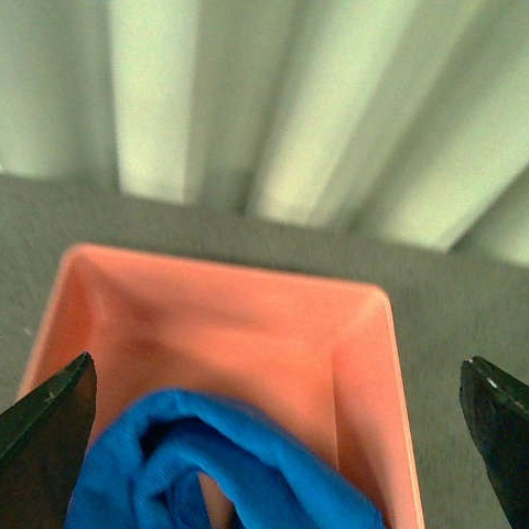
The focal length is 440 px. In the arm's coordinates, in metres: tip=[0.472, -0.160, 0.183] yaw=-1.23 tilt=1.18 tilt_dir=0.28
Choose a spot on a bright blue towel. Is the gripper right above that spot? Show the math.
Bright blue towel: at (213, 462)
Going straight down, the gripper lands at: (189, 517)
Error right in the picture ≈ 0.010 m
Error up in the picture ≈ 0.025 m
Picture right, in the arm's axes = (cos(yaw), sin(yaw)) = (cos(-1.23), sin(-1.23)) = (0.334, -0.942)
Picture up, in the arm's axes = (-sin(yaw), cos(yaw)) = (0.942, 0.334)
Move = error right × picture right + error up × picture up = 0.010 × (0.334, -0.942) + 0.025 × (0.942, 0.334) = (0.027, -0.001) m
Goal = tip + move = (0.472, -0.160) + (0.027, -0.001) = (0.499, -0.161) m
Length of the move = √(0.027² + (-0.001)²) = 0.027 m
Lined up (within 0.02 m)? 0.027 ≥ 0.02, so no
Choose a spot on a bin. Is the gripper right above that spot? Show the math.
Bin: at (246, 320)
Going straight down, the gripper lands at: (189, 517)
Error right in the picture ≈ 0.041 m
Error up in the picture ≈ 0.161 m
Picture right, in the arm's axes = (cos(yaw), sin(yaw)) = (cos(-1.23), sin(-1.23)) = (0.334, -0.942)
Picture up, in the arm's axes = (-sin(yaw), cos(yaw)) = (0.942, 0.334)
Move = error right × picture right + error up × picture up = 0.041 × (0.334, -0.942) + 0.161 × (0.942, 0.334) = (0.165, 0.015) m
Goal = tip + move = (0.472, -0.160) + (0.165, 0.015) = (0.637, -0.145) m
Length of the move = √(0.165² + 0.015²) = 0.166 m
Lined up (within 0.02 m)? 0.166 ≥ 0.02, so no
